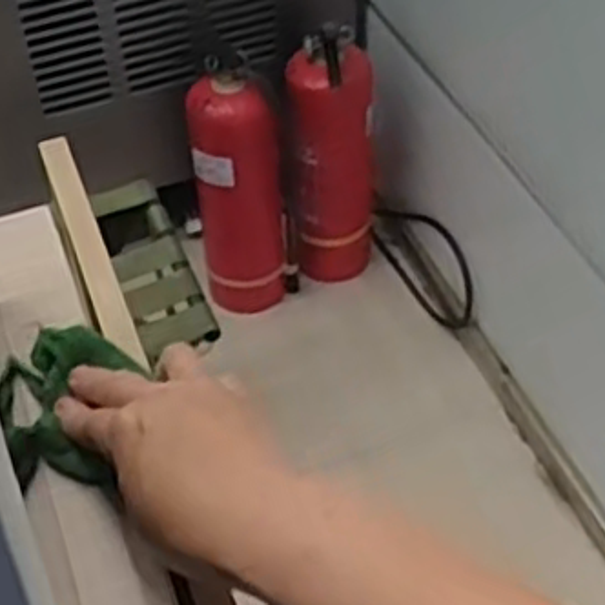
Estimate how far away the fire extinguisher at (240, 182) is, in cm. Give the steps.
Endpoints: (224, 50), (260, 311)
True size ≈ 38.5 cm
Size in pixels = √((260 − 224)² + (311 − 50)²) = 263 px
Focal length ≈ 1100 px
Distance from the camera = focal length × true size / size in pixels = 1100 × 38.5 / 263 = 161.0 cm
